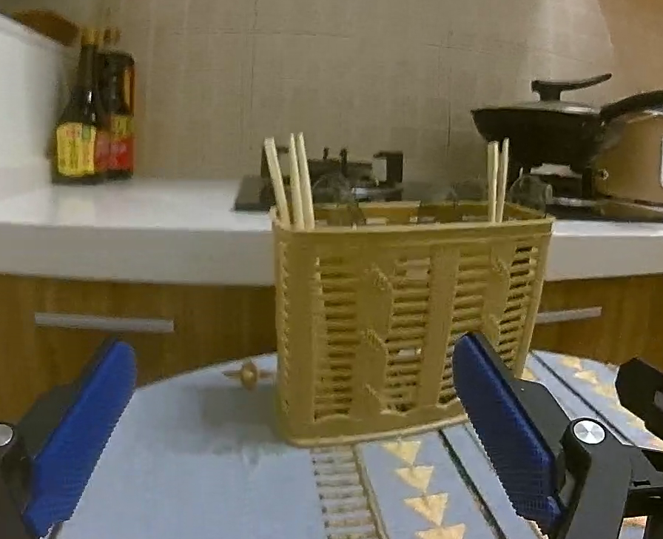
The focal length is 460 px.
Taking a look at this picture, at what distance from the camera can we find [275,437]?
0.28 m

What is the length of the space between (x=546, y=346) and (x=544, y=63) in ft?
2.69

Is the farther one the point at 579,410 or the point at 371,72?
the point at 371,72

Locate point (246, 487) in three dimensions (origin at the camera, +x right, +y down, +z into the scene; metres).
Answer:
(-0.046, 0.126, 0.237)

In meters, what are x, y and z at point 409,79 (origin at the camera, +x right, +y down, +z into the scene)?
(0.177, -0.411, 0.929)

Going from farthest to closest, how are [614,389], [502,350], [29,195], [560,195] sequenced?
[560,195] > [29,195] > [614,389] > [502,350]

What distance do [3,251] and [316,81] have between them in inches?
28.70

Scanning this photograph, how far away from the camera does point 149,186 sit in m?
0.68

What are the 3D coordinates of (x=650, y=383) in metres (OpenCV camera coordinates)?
(0.103, 0.039, 0.117)

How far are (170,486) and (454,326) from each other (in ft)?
0.64

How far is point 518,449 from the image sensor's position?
0.267ft

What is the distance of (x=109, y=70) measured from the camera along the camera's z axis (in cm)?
69.2

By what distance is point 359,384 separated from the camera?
0.889ft

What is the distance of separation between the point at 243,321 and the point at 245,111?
0.62 m

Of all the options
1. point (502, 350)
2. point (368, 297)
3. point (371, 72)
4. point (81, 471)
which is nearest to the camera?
point (81, 471)

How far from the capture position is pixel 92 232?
352 millimetres

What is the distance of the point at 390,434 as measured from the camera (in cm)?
28.6

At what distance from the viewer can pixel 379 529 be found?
21.0 centimetres

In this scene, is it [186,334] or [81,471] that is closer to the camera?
[81,471]

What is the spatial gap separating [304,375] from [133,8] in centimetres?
89.6

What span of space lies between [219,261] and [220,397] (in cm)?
11.6

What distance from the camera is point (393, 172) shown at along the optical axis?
70.7 centimetres
